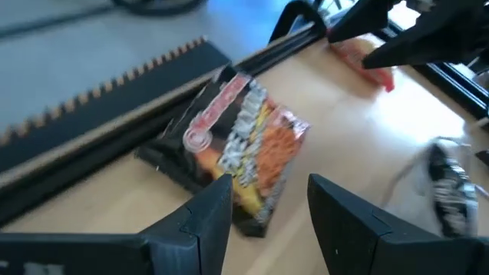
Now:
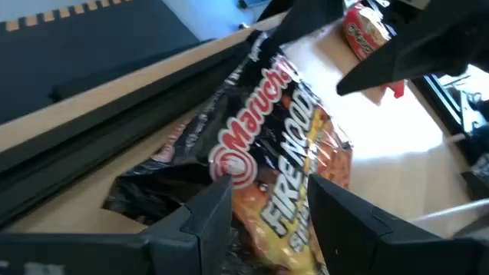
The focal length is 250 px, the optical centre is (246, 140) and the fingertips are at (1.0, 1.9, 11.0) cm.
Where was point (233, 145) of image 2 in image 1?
[198, 128]
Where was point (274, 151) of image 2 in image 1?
[227, 130]
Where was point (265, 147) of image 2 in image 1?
[221, 128]
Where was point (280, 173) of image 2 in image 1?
[229, 142]
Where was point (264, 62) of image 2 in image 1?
[225, 81]
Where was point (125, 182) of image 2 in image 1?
[145, 148]
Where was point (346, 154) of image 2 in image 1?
[291, 131]
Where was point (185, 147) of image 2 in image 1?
[172, 130]
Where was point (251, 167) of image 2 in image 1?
[208, 139]
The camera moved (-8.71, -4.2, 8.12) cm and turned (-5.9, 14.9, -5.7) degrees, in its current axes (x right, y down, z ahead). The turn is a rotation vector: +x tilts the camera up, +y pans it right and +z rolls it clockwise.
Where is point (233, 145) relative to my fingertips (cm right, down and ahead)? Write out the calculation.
Match in image 1: (198, 128)
Lens distortion: small
With the camera's turn undone = (198, 128) rotated by (5.9, -14.9, 5.7) degrees = (127, 91)
Parallax in x = 127 - 233 = -106 px
Pixels from centre = 127 - 246 = -119 px
Depth = (focal length · move right - pixels from centre · move ahead) / parallax = (250 · (-8.71) - (-119) · 8.12) / (-106) = (-2177.5 - (-966.28)) / (-106) = -1211.22 / (-106) = 11.4 cm
Right of the camera = (x - centre x) · depth / focal length = (233 - 246) · 11.4 / 250 = -0.6 cm
Down from the camera = (y - centre y) · depth / focal length = (145 - 140) · 11.4 / 250 = 0.2 cm
Offset = (right, down, depth) - fingertips = (-0.6, 0.2, 11.4) - (1.0, 1.9, 11.0) = (-1.6, -1.7, 0.4) cm
Is that point where the fingertips would close? maybe
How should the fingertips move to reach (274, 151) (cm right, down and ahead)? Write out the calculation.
Match in image 1: (227, 130)
Lens distortion: small
With the camera's turn undone = (227, 130) rotated by (5.9, -14.9, 5.7) degrees = (161, 97)
Parallax in x = 161 - 274 = -113 px
Pixels from centre = 161 - 246 = -85 px
Depth = (focal length · move right - pixels from centre · move ahead) / parallax = (250 · (-8.71) - (-85) · 8.12) / (-113) = (-2177.5 - (-690.2)) / (-113) = -1487.3 / (-113) = 13.2 cm
Right of the camera = (x - centre x) · depth / focal length = (274 - 246) · 13.2 / 250 = 1.5 cm
Down from the camera = (y - centre y) · depth / focal length = (151 - 140) · 13.2 / 250 = 0.6 cm
Offset = (right, down, depth) - fingertips = (1.5, 0.6, 13.2) - (1.0, 1.9, 11.0) = (0.5, -1.3, 2.2) cm
Is that point where the fingertips would close? no
